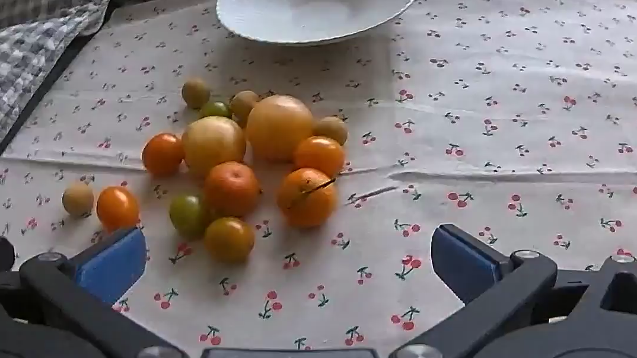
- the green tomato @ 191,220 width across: 2 cm
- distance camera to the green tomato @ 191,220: 27 cm
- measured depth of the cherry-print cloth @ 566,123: 34 cm
